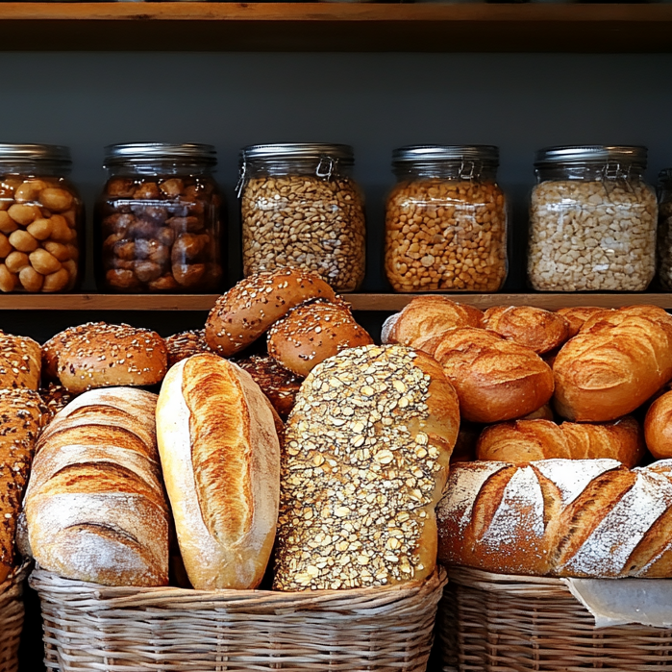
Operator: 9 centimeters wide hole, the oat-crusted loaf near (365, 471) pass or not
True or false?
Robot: false
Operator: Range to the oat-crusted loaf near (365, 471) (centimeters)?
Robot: 126.2 centimeters from the camera.
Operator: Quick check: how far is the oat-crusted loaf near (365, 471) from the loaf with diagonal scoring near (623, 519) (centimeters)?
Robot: ~21.4 centimeters
